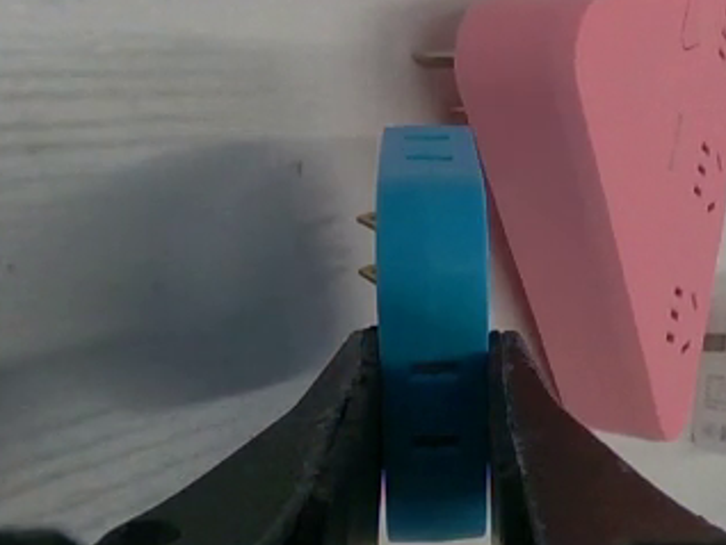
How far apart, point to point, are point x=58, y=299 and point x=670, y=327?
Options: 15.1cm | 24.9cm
15.1cm
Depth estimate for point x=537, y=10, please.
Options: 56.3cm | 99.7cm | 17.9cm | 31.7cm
17.9cm
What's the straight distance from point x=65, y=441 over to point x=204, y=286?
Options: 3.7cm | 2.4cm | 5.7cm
3.7cm
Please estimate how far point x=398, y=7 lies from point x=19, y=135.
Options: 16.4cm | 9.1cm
9.1cm
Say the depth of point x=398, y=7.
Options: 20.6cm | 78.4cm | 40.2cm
20.6cm
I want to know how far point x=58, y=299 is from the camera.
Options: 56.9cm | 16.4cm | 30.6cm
16.4cm
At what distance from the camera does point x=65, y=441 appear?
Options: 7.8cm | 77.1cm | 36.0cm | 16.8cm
16.8cm
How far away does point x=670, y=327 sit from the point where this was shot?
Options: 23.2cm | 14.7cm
23.2cm
